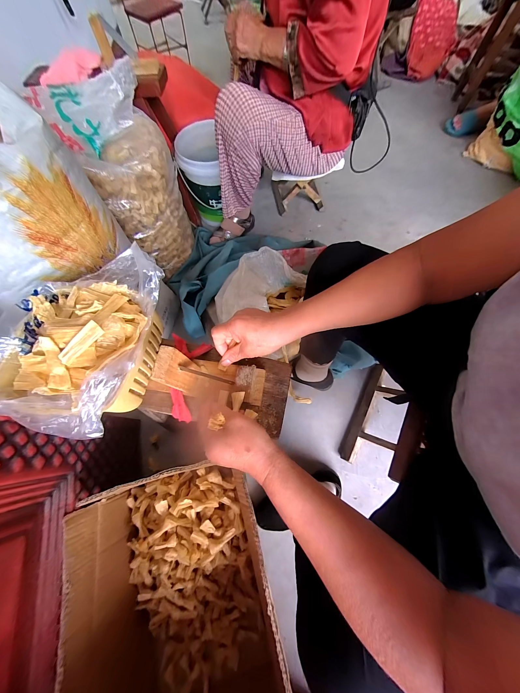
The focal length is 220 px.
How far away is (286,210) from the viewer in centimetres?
100.8

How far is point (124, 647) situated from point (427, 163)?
203.6 centimetres

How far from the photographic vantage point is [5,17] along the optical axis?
857 mm

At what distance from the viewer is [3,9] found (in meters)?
0.842

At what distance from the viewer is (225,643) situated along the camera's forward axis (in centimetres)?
49.2

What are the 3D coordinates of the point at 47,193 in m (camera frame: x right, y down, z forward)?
(-0.326, -0.234, 0.342)

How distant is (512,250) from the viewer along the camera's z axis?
0.714 feet

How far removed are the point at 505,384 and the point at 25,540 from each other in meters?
0.640

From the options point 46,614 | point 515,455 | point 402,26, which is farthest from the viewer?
point 402,26

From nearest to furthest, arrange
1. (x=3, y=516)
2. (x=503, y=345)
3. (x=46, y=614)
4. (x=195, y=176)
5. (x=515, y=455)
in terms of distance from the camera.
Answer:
1. (x=515, y=455)
2. (x=503, y=345)
3. (x=3, y=516)
4. (x=46, y=614)
5. (x=195, y=176)

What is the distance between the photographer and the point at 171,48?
149.2 cm

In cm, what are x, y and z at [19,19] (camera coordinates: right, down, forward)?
(-93.7, -127.4, 87.0)

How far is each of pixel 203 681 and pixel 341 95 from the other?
1480mm

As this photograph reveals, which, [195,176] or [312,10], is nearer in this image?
[312,10]

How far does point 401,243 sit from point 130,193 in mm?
997

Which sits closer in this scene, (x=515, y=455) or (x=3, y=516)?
(x=515, y=455)

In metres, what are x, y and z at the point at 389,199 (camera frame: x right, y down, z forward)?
(0.589, -0.669, 1.017)

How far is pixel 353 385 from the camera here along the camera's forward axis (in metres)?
0.719

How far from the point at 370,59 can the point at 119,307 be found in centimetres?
88.7

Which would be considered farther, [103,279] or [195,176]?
[195,176]

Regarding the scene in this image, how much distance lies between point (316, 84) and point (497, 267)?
69.4 centimetres

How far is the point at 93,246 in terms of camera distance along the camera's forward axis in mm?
428

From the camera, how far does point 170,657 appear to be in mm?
483
